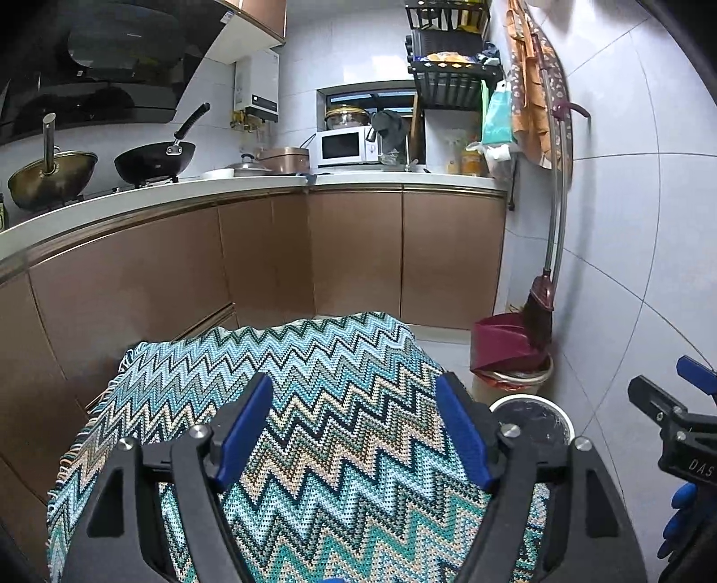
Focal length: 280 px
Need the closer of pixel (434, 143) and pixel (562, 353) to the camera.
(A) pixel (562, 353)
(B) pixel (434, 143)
A

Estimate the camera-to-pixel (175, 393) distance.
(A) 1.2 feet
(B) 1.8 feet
A

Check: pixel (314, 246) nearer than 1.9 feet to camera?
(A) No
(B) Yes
A

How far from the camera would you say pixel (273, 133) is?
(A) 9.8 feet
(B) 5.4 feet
B

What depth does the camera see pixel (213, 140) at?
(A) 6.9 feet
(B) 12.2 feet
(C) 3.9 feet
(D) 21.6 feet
C

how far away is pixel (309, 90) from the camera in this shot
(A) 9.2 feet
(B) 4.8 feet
B

